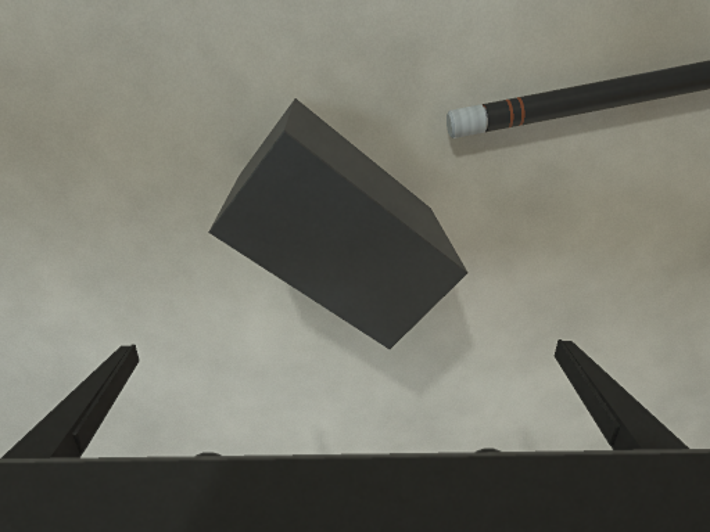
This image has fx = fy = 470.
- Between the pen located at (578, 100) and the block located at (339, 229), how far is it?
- 0.111 meters
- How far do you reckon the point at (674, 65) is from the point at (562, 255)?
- 0.088 meters
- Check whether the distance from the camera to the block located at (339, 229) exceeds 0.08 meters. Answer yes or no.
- Yes
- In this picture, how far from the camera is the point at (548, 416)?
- 0.274 meters
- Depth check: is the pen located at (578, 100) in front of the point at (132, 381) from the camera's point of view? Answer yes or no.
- Yes
